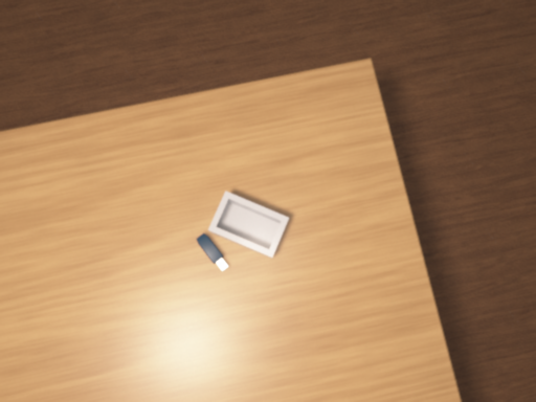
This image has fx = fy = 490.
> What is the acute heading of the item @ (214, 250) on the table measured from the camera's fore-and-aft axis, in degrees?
~43 deg
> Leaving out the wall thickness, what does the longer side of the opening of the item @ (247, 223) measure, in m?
~0.061 m
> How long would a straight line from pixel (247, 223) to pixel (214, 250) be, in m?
~0.048 m
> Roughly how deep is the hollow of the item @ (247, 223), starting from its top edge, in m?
~0.028 m
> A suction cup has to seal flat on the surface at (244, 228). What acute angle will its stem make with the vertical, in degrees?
~0 deg
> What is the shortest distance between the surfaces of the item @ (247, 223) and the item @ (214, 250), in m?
~0.005 m
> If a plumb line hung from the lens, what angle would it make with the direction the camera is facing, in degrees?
~9 deg
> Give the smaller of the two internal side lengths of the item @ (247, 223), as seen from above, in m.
~0.033 m
